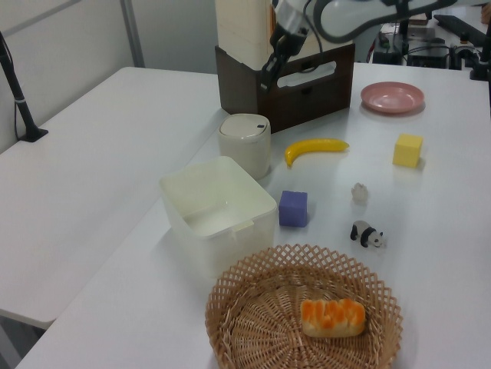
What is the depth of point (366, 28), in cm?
87.1
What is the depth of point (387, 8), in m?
0.835
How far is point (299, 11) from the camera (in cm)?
96.6
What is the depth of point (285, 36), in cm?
102.9
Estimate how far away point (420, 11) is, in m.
0.829
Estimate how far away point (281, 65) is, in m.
1.074
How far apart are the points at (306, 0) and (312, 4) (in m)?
0.016
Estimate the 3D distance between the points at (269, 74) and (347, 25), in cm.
23.8
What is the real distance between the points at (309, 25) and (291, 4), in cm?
5.8
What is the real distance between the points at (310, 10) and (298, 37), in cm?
7.4
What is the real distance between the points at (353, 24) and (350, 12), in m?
0.021
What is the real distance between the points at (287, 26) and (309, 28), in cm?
4.8
